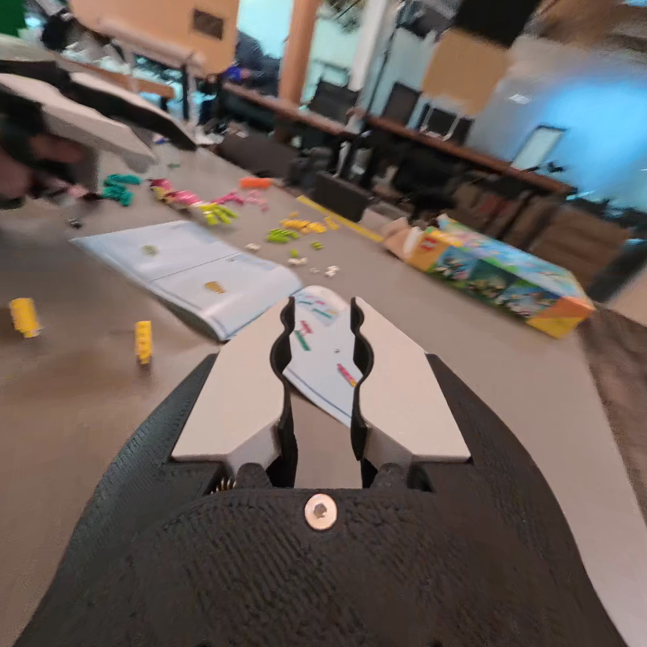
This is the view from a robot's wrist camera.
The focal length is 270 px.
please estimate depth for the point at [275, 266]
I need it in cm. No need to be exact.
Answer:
32 centimeters.
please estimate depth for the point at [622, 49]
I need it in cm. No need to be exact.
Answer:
237 centimeters.
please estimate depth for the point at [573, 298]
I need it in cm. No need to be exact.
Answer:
39 centimeters.
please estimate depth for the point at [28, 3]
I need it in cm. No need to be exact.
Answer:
67 centimeters.
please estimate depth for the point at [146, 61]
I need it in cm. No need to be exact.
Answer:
238 centimeters.
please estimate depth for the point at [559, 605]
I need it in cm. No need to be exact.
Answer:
4 centimeters.
